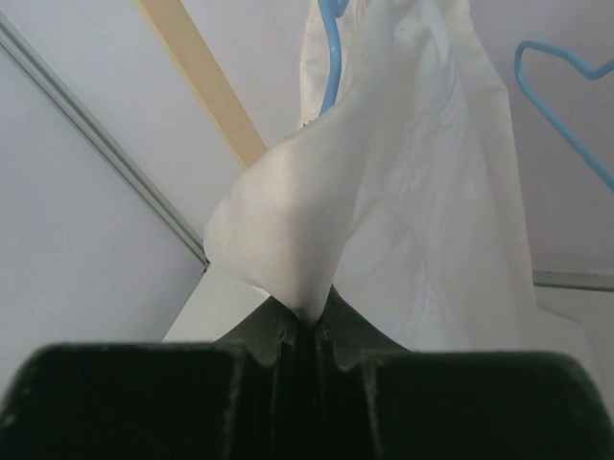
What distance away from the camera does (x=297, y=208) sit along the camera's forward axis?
0.082 meters

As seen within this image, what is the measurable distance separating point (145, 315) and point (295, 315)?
0.817m

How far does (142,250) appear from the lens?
0.804 meters

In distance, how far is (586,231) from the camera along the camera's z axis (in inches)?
18.83

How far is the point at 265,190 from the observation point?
84mm

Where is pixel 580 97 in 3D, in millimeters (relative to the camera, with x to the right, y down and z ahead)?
(263, -129, 360)

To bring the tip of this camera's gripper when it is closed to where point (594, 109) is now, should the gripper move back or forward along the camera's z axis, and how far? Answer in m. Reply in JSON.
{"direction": "forward", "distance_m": 0.215}

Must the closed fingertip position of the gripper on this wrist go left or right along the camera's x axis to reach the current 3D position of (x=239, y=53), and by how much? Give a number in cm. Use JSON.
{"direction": "left", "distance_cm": 8.6}

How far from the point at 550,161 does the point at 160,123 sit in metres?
0.570

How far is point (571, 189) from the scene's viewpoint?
440 mm

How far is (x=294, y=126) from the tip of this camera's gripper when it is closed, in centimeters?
41.2

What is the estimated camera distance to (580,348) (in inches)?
18.48

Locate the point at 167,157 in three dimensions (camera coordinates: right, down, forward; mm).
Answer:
(-266, -135, 696)

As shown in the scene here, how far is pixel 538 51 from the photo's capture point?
34.4 centimetres

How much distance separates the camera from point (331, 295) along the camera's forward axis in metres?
0.109

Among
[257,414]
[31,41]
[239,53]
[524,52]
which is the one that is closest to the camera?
[257,414]

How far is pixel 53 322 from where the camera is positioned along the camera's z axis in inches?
25.99

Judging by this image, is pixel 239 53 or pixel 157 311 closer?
pixel 239 53

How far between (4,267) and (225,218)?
0.688m

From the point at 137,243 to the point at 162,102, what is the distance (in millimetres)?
341

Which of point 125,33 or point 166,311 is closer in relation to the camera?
point 125,33

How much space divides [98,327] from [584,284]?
0.835 metres

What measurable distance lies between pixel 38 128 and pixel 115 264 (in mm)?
281

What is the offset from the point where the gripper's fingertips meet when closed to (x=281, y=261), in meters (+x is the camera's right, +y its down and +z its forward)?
(-0.005, -0.009, -0.061)

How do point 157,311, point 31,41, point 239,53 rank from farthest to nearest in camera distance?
point 157,311 > point 31,41 > point 239,53

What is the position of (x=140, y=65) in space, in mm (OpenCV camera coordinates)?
(-247, -240, 542)

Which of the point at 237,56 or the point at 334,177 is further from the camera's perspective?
the point at 237,56
